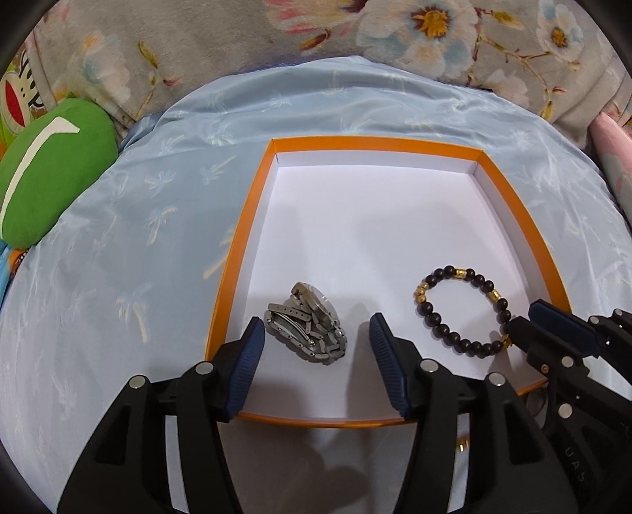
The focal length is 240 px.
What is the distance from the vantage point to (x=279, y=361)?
4.63 inches

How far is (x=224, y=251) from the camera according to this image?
167 millimetres

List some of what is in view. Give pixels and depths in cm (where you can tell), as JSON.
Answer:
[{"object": "floral blanket", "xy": [395, 35]}, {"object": "green cushion", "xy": [51, 166]}, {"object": "orange-rimmed box", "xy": [245, 221], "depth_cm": 15.0}, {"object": "silver metal watch", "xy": [308, 329], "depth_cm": 11.5}]

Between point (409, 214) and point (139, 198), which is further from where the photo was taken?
point (139, 198)

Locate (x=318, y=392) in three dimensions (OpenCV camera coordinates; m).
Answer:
(0.002, 0.067, 0.107)

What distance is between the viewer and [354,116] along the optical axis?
0.889 ft

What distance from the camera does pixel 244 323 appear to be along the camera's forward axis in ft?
0.43

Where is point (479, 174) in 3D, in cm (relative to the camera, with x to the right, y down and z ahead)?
(16.1, -8.1, 19.0)

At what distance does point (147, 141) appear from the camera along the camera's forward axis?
282 millimetres

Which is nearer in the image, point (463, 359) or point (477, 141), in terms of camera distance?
point (463, 359)

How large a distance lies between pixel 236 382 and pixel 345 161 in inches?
7.92

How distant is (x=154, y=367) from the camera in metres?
0.11

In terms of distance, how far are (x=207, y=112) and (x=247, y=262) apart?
30.5cm

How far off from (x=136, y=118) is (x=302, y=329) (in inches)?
20.81

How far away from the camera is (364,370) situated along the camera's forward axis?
113 millimetres

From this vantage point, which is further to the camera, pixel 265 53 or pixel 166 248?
pixel 265 53

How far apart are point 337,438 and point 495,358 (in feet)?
0.33

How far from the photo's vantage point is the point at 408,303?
134 millimetres
